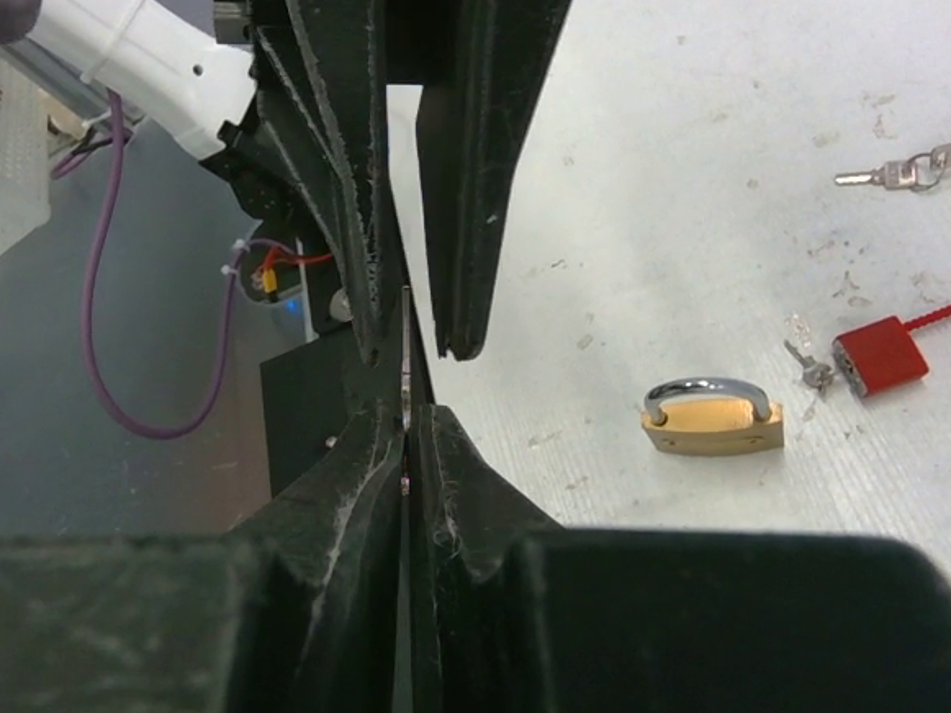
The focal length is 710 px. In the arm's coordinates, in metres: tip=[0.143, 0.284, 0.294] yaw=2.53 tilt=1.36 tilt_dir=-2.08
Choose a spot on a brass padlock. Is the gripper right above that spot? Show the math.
Brass padlock: pixel (729, 424)
Spot straight below the gripper: (650, 581)
Gap right in the image ≈ 0.056 m
Gap up in the image ≈ 0.064 m
Image right, in the arm's axes = (cos(yaw), sin(yaw)) = (cos(2.53), sin(2.53)) = (-0.819, 0.574)
Image up, in the arm's axes = (-sin(yaw), cos(yaw)) = (-0.574, -0.819)
Move = gap right × image right + gap up × image up = 0.056 × (-0.819, 0.574) + 0.064 × (-0.574, -0.819) = (-0.083, -0.020) m
New position = tip + move = (0.143, 0.284) + (-0.083, -0.020) = (0.060, 0.264) m
Distance to move = √((-0.083)² + (-0.020)²) = 0.085 m
Lined up (within 0.02 m)? 0.085 ≥ 0.02, so no
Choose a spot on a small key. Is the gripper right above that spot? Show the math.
Small key: pixel (815, 373)
Spot straight below the gripper: (650, 581)
Gap right in the image ≈ 0.105 m
Gap up in the image ≈ 0.102 m
Image right, in the arm's axes = (cos(yaw), sin(yaw)) = (cos(2.53), sin(2.53)) = (-0.819, 0.574)
Image up, in the arm's axes = (-sin(yaw), cos(yaw)) = (-0.574, -0.819)
Move = gap right × image right + gap up × image up = 0.105 × (-0.819, 0.574) + 0.102 × (-0.574, -0.819) = (-0.145, -0.023) m
New position = tip + move = (0.143, 0.284) + (-0.145, -0.023) = (-0.002, 0.261) m
Distance to move = √((-0.145)² + (-0.023)²) = 0.147 m
Lined up (within 0.02 m)? 0.147 ≥ 0.02, so no
